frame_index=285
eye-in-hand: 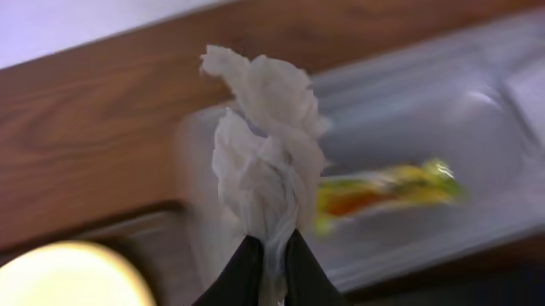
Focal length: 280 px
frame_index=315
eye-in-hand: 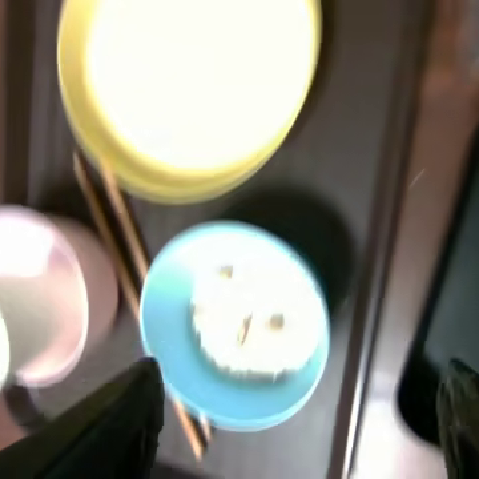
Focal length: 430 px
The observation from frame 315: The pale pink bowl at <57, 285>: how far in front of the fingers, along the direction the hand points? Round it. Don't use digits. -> eighteen centimetres
